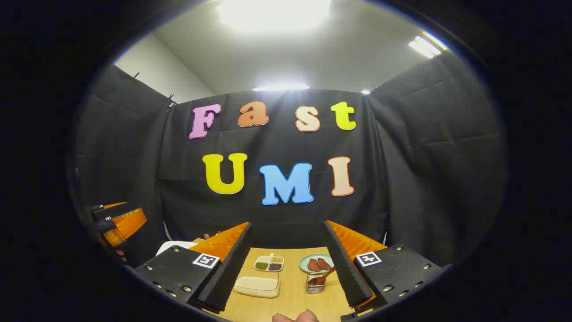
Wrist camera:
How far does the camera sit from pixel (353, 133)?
~40 in

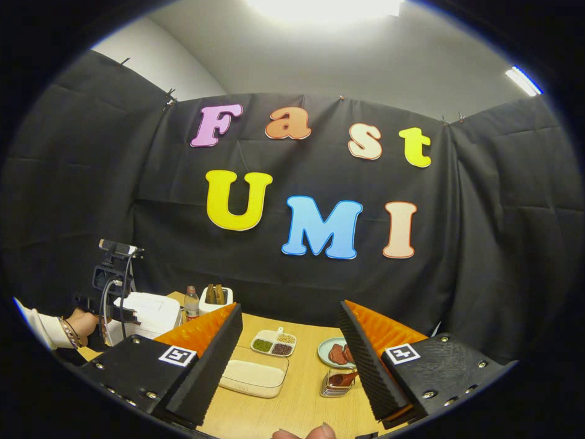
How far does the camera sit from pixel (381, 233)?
~33 in

